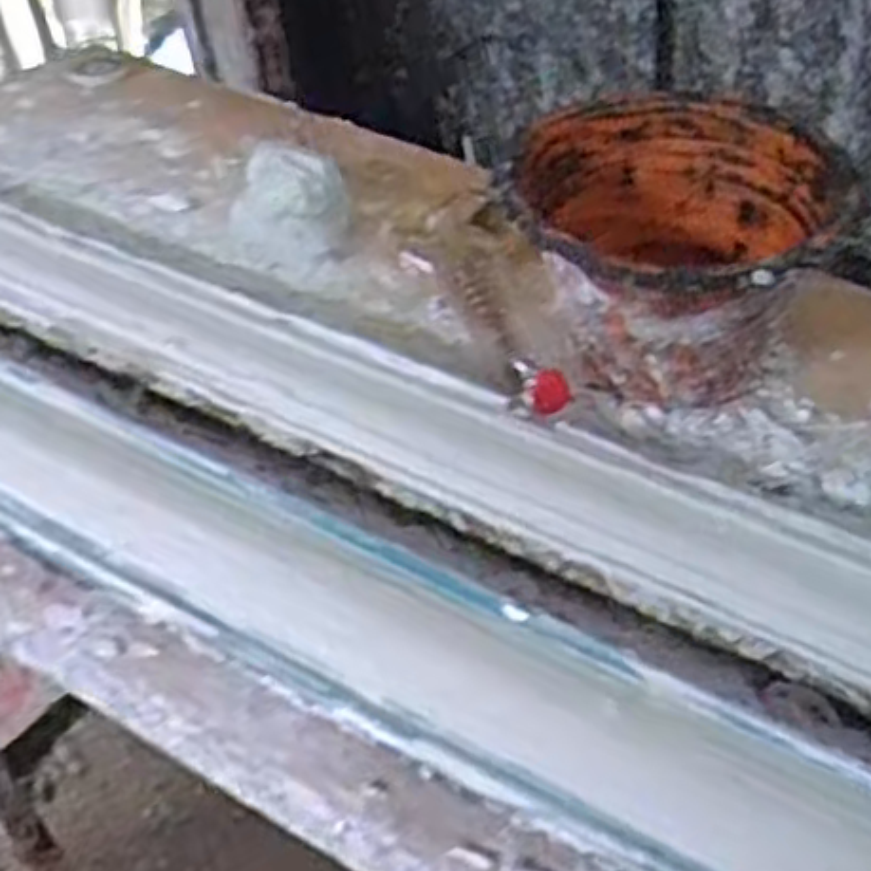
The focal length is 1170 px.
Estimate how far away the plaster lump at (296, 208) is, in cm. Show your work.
Edge pixels: (296, 147), (296, 273)
Physical size ≈ 11.4 cm
Apparent size = 273 - 147 = 126 px
Depth = focal length · physical size / apparent size = 1170 · 11.4 / 126 = 105.9 cm
